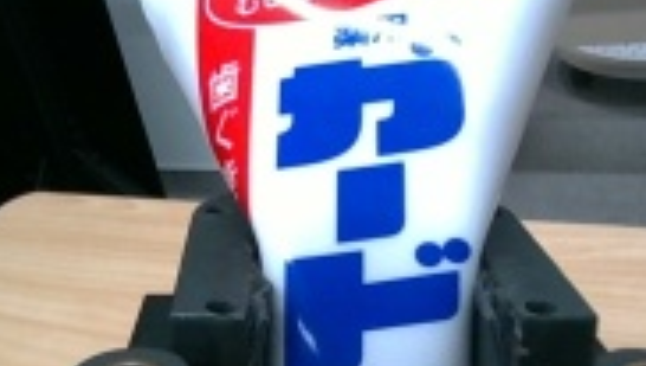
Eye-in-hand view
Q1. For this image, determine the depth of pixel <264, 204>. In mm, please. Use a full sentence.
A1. The camera sees pixel <264, 204> at a depth of 84 mm.

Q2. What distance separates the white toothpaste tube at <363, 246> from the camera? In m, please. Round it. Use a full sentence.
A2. From where the picture was taken, the white toothpaste tube at <363, 246> is about 0.08 m away.

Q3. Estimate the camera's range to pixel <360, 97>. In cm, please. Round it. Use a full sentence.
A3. In camera coordinates, pixel <360, 97> has a depth of 8 cm.

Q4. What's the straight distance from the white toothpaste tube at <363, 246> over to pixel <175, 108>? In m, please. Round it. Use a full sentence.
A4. A straight line from the white toothpaste tube at <363, 246> to pixel <175, 108> would be 1.58 m long.

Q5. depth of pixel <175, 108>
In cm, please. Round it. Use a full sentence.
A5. The distance from the camera to pixel <175, 108> is 162 cm.

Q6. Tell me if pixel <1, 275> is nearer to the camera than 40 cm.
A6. No.

